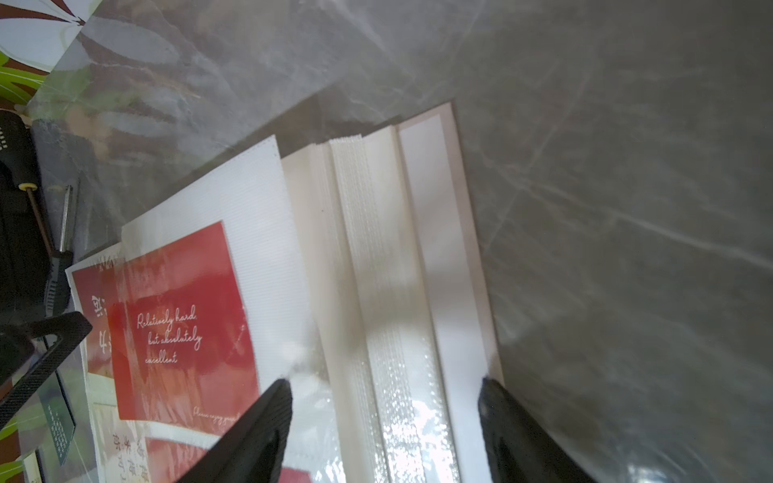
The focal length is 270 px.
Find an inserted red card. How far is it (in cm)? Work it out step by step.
Pixel: (183, 358)
Edges: (165, 246), (193, 429)
Apparent size = √((193 − 165)² + (429 − 246)²) = 185 px
Actual size ≈ 9.7 cm
Depth = focal length × actual size / apparent size = 270 × 9.7 / 185 = 14.2 cm
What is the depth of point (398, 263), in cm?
10.8
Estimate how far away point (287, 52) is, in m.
0.135
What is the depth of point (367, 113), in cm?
11.7
